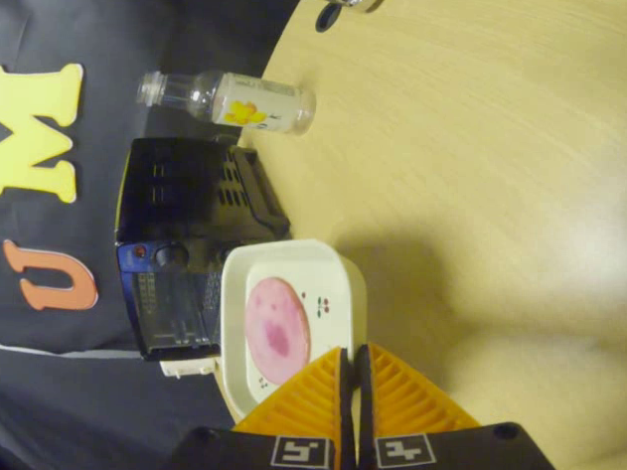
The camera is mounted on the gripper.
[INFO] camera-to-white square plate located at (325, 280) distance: 17.6 centimeters.
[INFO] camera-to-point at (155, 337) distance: 48.0 centimeters.
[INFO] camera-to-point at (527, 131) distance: 13.4 centimeters.
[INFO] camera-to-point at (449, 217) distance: 18.2 centimeters.
